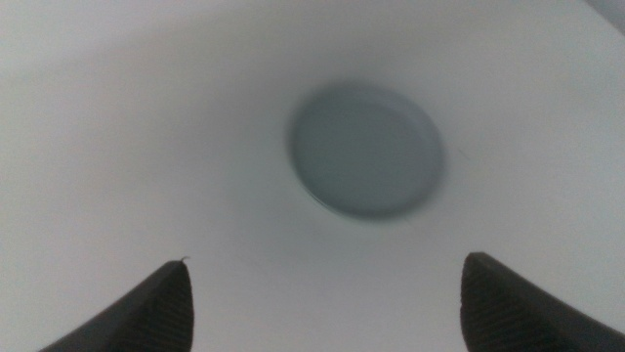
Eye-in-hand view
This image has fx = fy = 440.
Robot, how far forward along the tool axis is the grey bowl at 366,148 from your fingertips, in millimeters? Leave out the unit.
404
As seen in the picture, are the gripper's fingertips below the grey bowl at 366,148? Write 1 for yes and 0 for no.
1
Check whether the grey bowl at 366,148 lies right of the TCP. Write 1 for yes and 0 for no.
1
